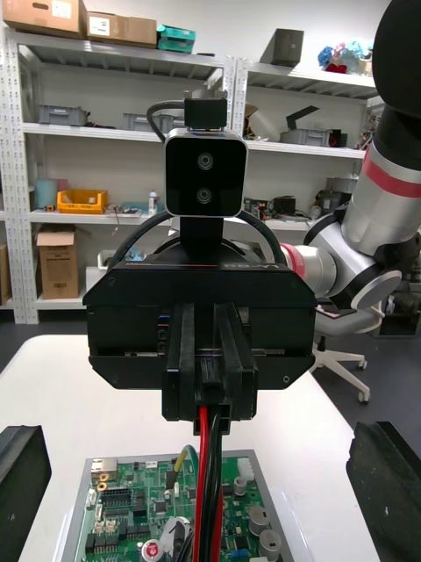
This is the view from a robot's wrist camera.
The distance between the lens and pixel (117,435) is 0.62 meters.
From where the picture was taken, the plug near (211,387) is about 0.11 meters away.
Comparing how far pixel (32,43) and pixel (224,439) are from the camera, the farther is pixel (32,43).
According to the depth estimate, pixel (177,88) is 2.49 meters from the camera.
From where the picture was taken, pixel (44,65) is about 2.29 meters away.
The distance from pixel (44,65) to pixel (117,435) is 2.58 meters.
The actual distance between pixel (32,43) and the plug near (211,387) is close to 2.56 meters.
